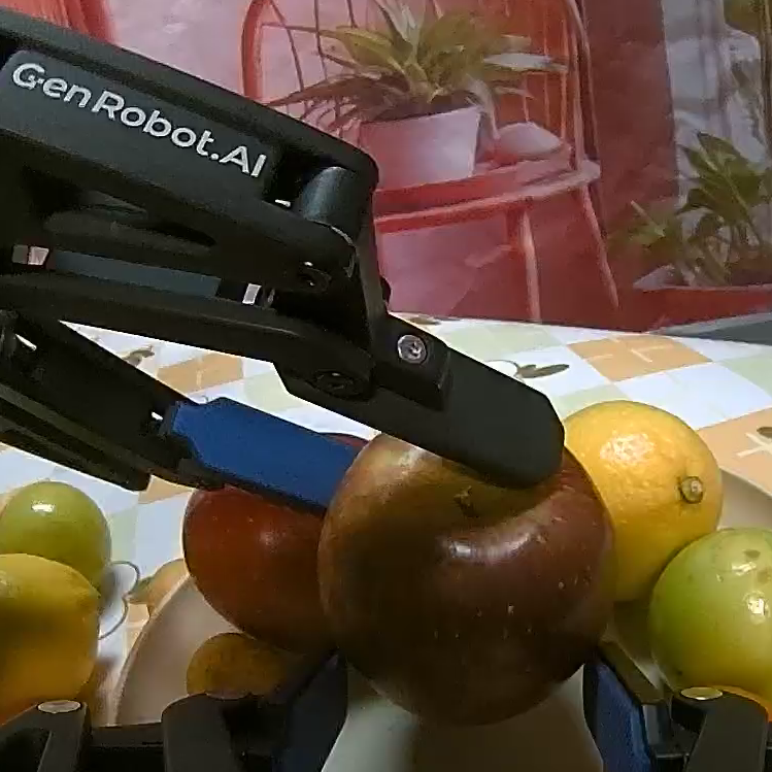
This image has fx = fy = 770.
Scanning upward from the bottom edge of the image, which of the dark apple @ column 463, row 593 or the lemon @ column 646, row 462 do you hit last? Answer: The lemon.
Seen from in front of a backlit sign showing this photo, does the lemon appear to the left or right of the dark apple? Answer: Right.
Nudge the green fruit @ column 744, row 606 a little rightward in the picture: are the dark apple and the green fruit @ column 744, row 606 then closer together or further apart? Answer: Further apart.
Suppose the gripper picks items starting from the bottom of the frame and working up. Which of the lemon or the green fruit @ column 744, row 606 does it pick first? Answer: The green fruit.
With view-space z negative in front of the camera, would the dark apple or the lemon have a z of smaller magnitude? Answer the lemon or the dark apple. Answer: The dark apple.
Of the statements the dark apple is nearer or the lemon is nearer, regarding closeness to the lens, which one is an error? Answer: The lemon is nearer.
